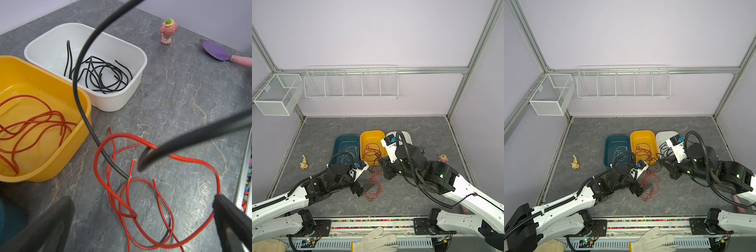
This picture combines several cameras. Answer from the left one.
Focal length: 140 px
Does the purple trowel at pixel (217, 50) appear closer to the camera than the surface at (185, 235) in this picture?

Nope.

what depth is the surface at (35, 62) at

0.297 m.

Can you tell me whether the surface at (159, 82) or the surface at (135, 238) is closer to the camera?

The surface at (135, 238).

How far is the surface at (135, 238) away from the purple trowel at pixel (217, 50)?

0.520 m.

